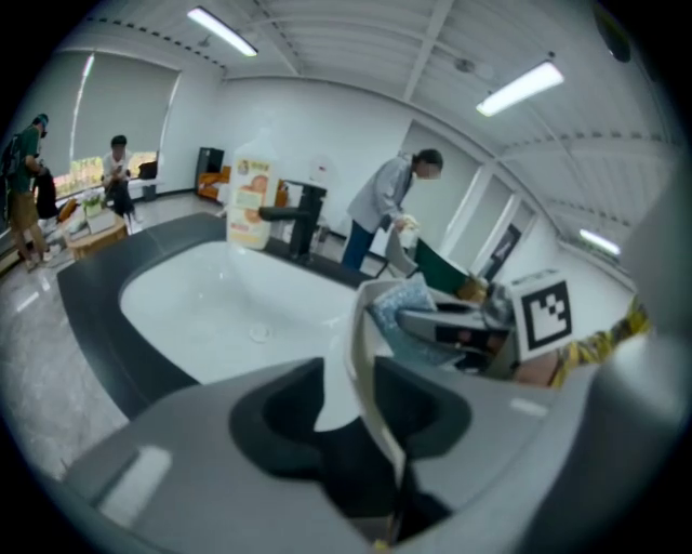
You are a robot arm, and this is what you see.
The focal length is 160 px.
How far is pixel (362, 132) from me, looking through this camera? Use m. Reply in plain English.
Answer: Roughly 2.14m from the viewpoint.
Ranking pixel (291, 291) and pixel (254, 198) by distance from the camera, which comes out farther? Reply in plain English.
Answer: Looks like pixel (291, 291).
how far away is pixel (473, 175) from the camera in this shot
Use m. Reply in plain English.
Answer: About 2.30m from the camera.
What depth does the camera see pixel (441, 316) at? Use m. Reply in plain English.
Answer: About 0.16m from the camera.
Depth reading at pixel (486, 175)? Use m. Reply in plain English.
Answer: Its depth is about 2.15m.
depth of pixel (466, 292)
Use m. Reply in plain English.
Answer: 2.36m from the camera.
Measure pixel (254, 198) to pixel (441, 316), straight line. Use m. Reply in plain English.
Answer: Around 0.38m.
